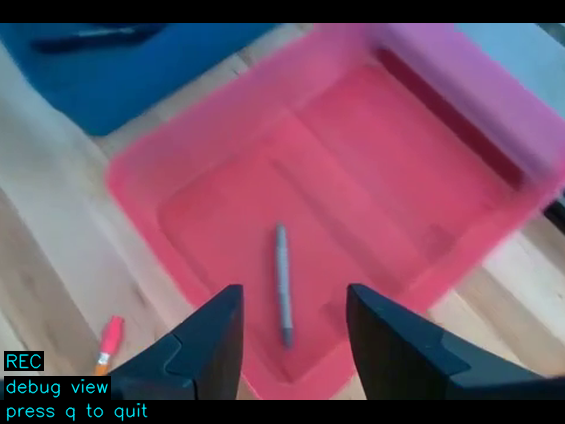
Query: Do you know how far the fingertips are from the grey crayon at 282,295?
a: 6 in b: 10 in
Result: a: 6 in
